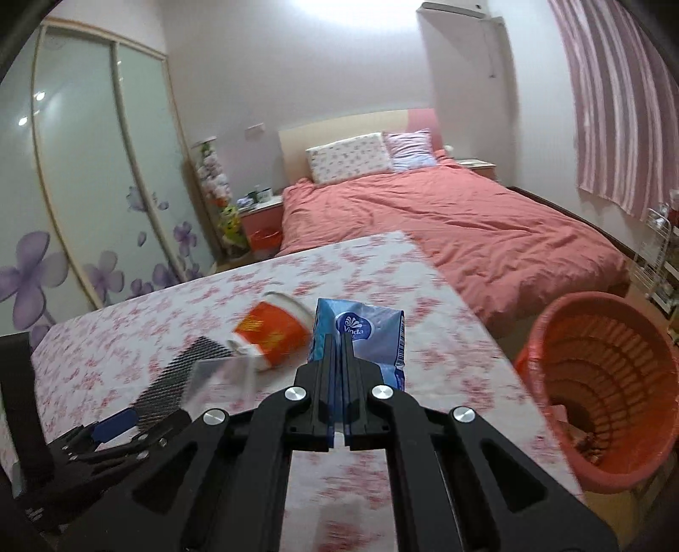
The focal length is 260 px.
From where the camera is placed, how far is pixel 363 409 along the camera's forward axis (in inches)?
3.01

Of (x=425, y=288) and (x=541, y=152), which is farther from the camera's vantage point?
(x=541, y=152)

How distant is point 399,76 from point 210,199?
207.9cm

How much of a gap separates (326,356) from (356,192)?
1.771 meters

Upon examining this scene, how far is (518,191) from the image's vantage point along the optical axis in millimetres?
2473

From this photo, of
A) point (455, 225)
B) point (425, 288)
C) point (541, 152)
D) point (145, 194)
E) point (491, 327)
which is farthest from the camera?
point (541, 152)

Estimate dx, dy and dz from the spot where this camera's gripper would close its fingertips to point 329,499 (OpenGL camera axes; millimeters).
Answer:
(-9, -125, -10)

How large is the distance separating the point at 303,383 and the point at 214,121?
100.03 inches

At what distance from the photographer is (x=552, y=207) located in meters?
2.022

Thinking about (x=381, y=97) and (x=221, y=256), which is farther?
(x=221, y=256)

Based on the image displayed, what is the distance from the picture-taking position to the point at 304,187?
1.961 m

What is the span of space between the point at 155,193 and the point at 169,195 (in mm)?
193

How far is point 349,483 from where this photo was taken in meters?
0.149

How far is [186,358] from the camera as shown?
0.293 meters

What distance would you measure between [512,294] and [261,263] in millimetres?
643

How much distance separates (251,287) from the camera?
0.417m

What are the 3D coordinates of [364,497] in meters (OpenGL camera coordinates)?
(0.017, -0.158, -0.137)

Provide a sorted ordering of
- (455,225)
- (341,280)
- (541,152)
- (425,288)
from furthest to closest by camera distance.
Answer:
(541,152)
(455,225)
(341,280)
(425,288)

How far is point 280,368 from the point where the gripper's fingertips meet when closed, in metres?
0.159

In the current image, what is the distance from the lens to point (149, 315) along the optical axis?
0.402 metres

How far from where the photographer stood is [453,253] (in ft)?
2.818

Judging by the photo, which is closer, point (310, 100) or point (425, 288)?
point (425, 288)

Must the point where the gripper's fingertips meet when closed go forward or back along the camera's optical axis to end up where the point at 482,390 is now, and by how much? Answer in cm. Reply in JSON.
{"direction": "forward", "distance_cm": 6.2}

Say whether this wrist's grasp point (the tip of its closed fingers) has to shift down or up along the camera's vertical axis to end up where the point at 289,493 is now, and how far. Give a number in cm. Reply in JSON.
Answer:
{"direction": "down", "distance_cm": 12.8}

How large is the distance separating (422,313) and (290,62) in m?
2.441

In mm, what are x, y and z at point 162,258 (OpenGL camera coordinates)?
(-1205, 121, -1485)

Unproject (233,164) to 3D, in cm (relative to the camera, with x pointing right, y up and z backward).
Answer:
(-97.3, 102.3, -209.7)
